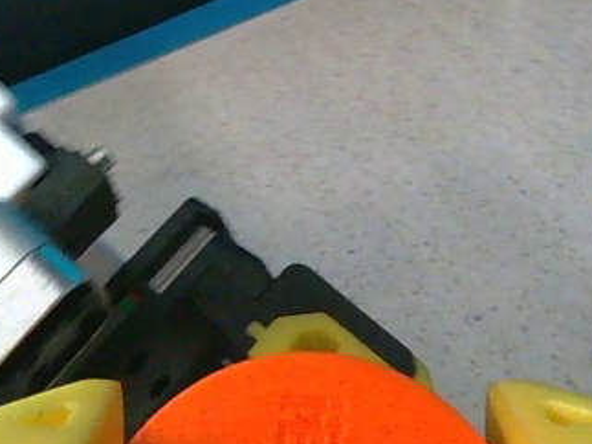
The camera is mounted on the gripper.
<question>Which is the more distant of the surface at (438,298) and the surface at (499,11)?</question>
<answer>The surface at (499,11) is the farther one.</answer>
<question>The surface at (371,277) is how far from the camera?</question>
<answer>About 47.0 cm from the camera.</answer>
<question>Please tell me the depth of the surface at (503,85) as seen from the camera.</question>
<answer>56.3 cm from the camera.</answer>
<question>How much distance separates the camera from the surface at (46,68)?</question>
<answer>Maybe 72.1 cm.</answer>
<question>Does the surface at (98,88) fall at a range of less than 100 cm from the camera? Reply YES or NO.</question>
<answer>YES.</answer>
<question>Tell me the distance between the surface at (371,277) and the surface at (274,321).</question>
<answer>That's roughly 30.5 cm.</answer>
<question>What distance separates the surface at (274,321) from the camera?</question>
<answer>Somewhere near 17.0 cm.</answer>
